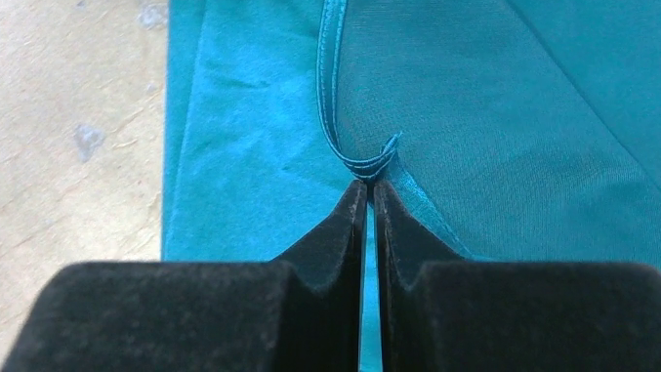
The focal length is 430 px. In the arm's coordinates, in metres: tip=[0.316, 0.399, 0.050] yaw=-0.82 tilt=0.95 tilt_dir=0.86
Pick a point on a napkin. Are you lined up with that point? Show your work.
Napkin: at (538, 50)
Spot straight below the gripper: (382, 183)
Offset right in the image: about 0.065 m
Offset up in the image: about 0.055 m
Image right, in the arm's axes = (cos(yaw), sin(yaw)) = (cos(-0.82), sin(-0.82)) = (0.682, -0.731)
Image up, in the arm's axes = (-sin(yaw), cos(yaw)) = (0.731, 0.682)
Move = offset right * image right + offset up * image up = 0.065 * (0.682, -0.731) + 0.055 * (0.731, 0.682) = (0.085, -0.010) m
Target = tip + move = (0.316, 0.399) + (0.085, -0.010) = (0.401, 0.389) m
Distance to move = sqrt(0.085^2 + (-0.010)^2) = 0.086 m
Lined up (within 0.02 m)? 0.086 >= 0.02, so no
